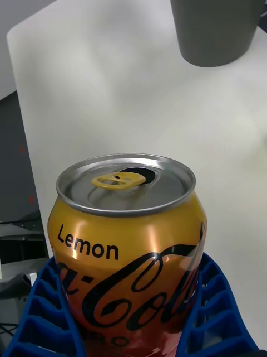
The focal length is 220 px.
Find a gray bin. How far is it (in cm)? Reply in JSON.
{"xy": [217, 33], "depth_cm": 41.1}
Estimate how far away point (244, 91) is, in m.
0.45
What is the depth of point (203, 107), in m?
0.46
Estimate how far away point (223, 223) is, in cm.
36.5
